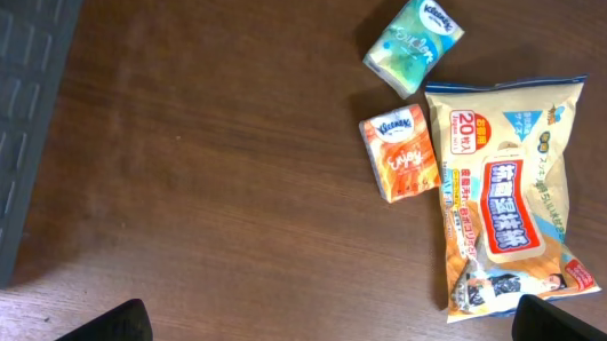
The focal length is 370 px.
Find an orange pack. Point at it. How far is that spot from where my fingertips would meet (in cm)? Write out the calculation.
Where the fingertips would meet: pixel (331, 318), depth ≈ 9.5 cm
Orange pack: pixel (396, 135), depth ≈ 31.1 cm
Ahead = object depth - fingertip depth = 31.1 - 9.5 = 21.6 cm
Right of the fingertips ≈ 5.1 cm
Down from the fingertips ≈ -7.7 cm
Straight-line distance = √(ahead² + right² + down²) = √(21.6² + 5.1² + (-7.7)²) = 23.5 cm
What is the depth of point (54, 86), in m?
0.302
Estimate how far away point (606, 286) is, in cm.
38.3
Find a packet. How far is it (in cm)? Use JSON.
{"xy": [502, 125], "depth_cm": 31.9}
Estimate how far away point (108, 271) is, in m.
0.324
